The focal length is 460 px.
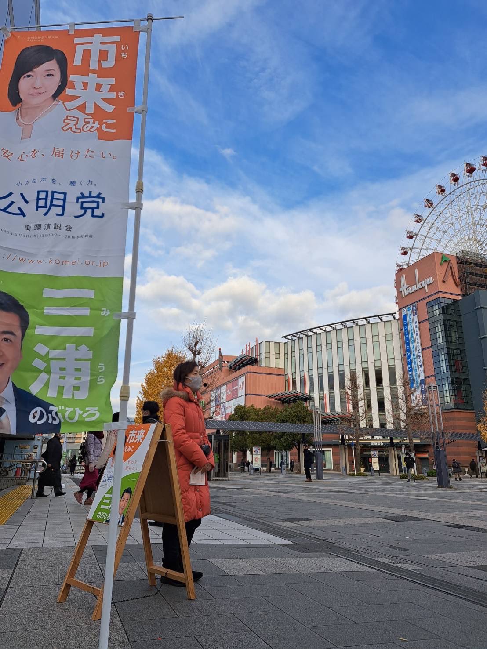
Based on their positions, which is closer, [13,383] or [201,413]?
[13,383]

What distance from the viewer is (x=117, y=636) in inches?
107

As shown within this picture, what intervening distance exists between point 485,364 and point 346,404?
64.1ft

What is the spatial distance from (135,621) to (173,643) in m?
0.46

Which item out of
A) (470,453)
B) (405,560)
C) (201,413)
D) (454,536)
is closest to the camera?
(201,413)

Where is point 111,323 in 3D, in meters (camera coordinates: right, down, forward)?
(-0.77, -0.01, 2.69)

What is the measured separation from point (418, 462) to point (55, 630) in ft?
188

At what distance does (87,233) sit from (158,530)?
537 centimetres

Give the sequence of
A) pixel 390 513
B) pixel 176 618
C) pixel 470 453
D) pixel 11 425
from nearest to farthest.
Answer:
pixel 11 425 < pixel 176 618 < pixel 390 513 < pixel 470 453

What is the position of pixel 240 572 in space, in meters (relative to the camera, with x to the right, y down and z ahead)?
(-0.03, 2.40, 4.44)

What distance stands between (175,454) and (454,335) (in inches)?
2186

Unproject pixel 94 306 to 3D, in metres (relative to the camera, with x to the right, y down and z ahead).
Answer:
(-0.88, -0.10, 2.70)

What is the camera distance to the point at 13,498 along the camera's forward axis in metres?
11.7

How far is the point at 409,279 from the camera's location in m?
58.4

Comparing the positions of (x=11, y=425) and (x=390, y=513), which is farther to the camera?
(x=390, y=513)

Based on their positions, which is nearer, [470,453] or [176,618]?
[176,618]

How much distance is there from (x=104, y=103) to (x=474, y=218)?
186ft

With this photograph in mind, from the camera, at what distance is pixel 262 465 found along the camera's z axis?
216 ft

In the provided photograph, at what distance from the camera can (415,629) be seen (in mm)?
3033

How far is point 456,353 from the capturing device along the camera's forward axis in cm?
5275

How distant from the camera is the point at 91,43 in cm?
322

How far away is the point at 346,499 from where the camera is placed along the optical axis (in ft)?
43.8

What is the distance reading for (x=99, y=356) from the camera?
105 inches
